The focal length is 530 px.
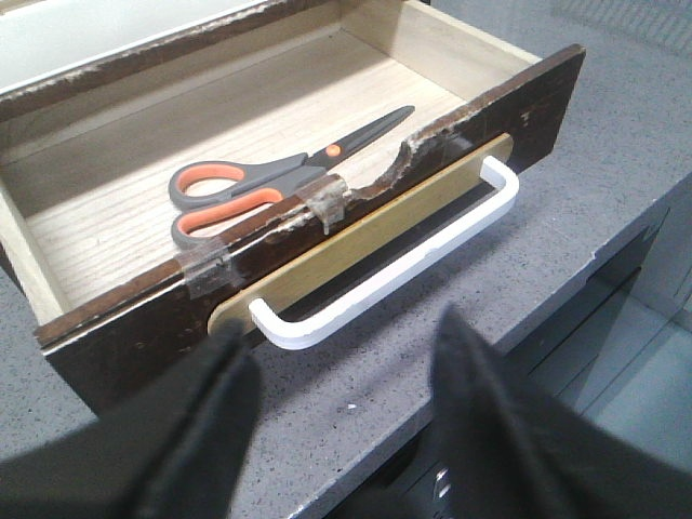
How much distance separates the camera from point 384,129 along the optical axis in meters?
0.369

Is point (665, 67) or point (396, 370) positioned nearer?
point (396, 370)

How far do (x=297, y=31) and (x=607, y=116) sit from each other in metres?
0.337

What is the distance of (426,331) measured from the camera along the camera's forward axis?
39.9cm

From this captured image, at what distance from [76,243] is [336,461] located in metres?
0.208

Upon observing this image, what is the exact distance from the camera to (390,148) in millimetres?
360

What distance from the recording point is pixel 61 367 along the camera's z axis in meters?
0.196

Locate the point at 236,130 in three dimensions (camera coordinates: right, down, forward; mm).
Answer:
(-81, -77, 388)

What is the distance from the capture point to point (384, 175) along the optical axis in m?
0.261

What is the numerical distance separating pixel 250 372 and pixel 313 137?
0.284m

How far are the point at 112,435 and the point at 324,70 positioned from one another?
39.5 centimetres

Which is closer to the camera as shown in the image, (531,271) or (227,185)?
(227,185)

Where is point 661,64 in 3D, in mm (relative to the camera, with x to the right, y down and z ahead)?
(365, -199, 621)

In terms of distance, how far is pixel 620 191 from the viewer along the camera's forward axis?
48.2cm

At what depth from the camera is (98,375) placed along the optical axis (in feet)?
0.692

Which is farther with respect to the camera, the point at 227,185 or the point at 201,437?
the point at 227,185

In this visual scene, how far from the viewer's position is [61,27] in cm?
27.3

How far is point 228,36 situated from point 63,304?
187mm

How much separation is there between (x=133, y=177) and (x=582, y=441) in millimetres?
339

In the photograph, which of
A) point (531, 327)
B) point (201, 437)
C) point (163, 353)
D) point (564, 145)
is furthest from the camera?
point (564, 145)

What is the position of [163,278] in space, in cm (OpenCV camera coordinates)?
(-7.1, 1.7, 20.7)

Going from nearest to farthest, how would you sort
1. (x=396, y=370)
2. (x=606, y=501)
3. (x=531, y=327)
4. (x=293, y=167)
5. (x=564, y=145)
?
(x=606, y=501), (x=293, y=167), (x=396, y=370), (x=531, y=327), (x=564, y=145)

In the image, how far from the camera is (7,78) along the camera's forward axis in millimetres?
270
